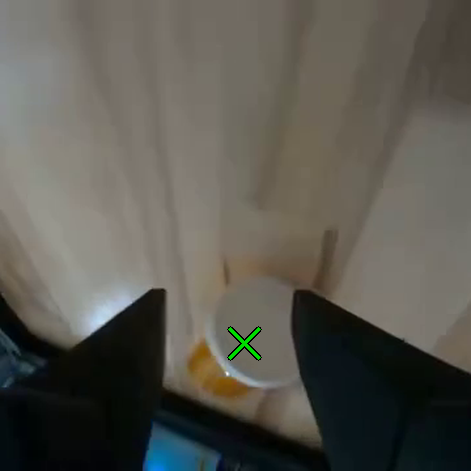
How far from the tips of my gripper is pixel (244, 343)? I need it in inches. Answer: 2.0 in
